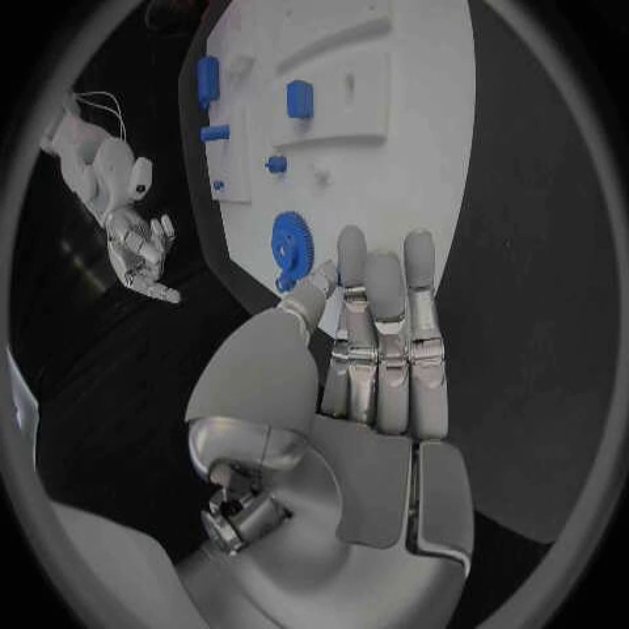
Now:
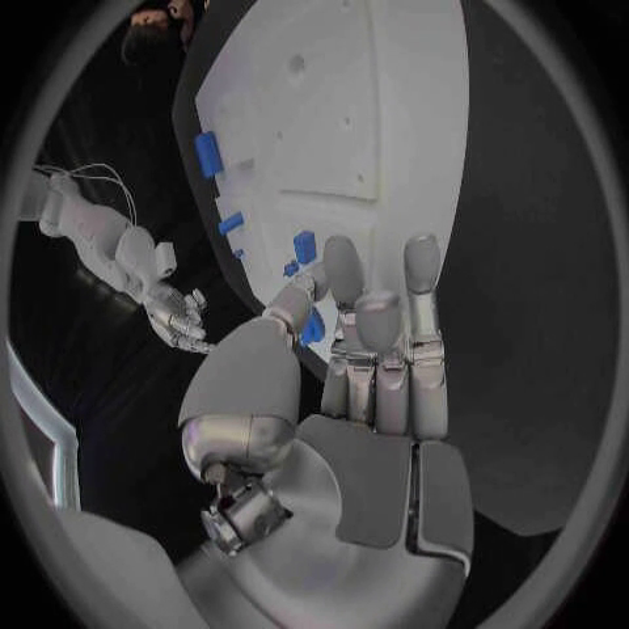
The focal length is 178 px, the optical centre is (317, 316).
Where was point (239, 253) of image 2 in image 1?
[217, 185]
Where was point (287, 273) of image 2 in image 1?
[271, 165]
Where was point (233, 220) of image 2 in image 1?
[218, 131]
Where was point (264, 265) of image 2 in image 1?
[244, 191]
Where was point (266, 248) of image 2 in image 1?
[250, 163]
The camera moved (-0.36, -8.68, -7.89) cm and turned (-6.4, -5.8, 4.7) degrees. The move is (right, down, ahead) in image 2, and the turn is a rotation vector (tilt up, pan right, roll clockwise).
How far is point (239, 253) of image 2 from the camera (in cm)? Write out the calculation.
Match in image 1: (217, 185)
Lens distortion: too large to triangulate
Depth ≈ 30.3 cm
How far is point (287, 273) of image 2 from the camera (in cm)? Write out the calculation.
Match in image 1: (271, 165)
Lens distortion: too large to triangulate
Depth ≈ 21.5 cm
